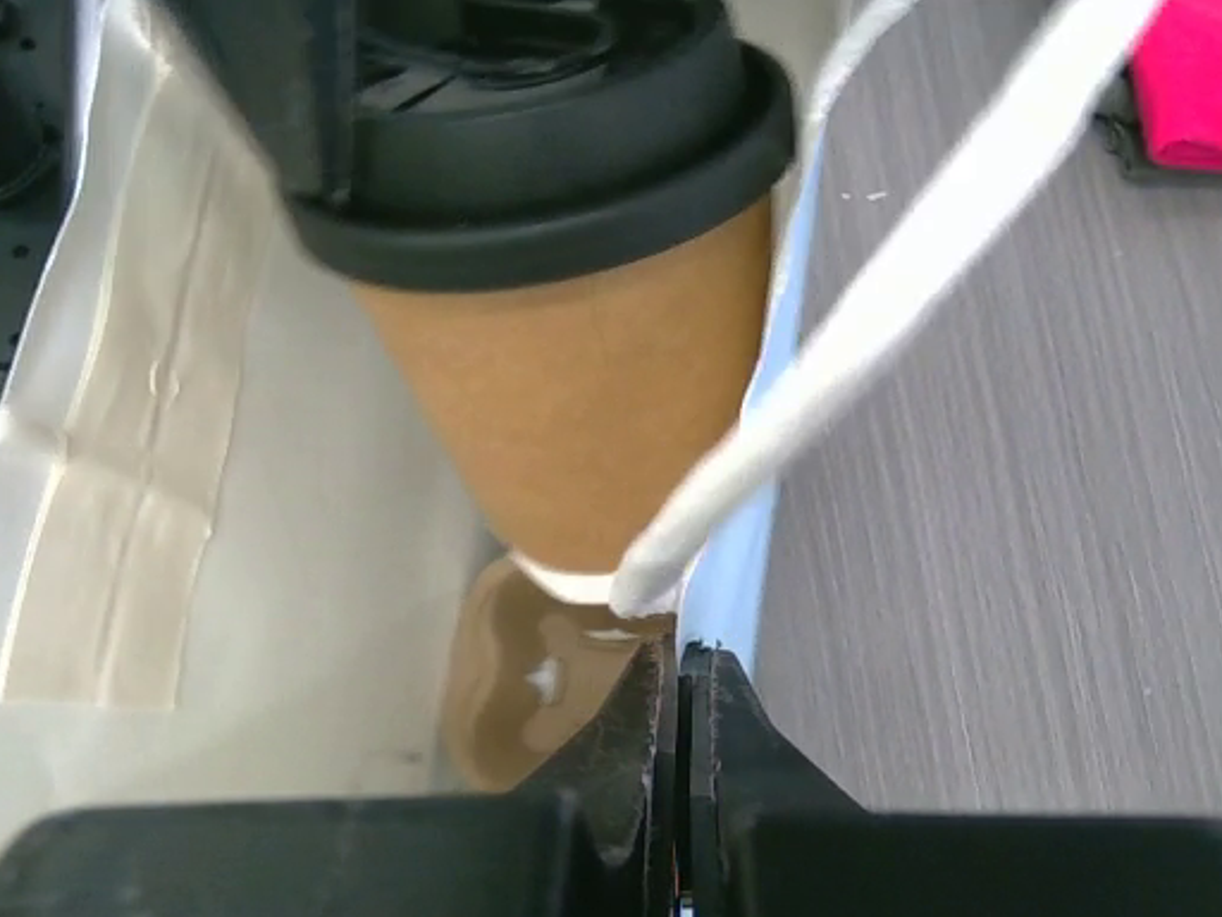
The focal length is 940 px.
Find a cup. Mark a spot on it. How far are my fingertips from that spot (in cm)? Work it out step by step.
Where the fingertips would meet: at (690, 673), depth ~ 14.9 cm
Cup: at (552, 228), depth ~ 13.1 cm
Ahead = object depth - fingertip depth = 13.1 - 14.9 = -1.8 cm
Right of the fingertips ~ -1.9 cm
Down from the fingertips ~ -6.5 cm
Total distance = sqrt(ahead**2 + right**2 + down**2) = sqrt((-1.8)**2 + (-1.9)**2 + (-6.5)**2) = 7.0 cm
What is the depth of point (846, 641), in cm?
44.1
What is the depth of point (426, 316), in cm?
14.7
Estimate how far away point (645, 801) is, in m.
0.085
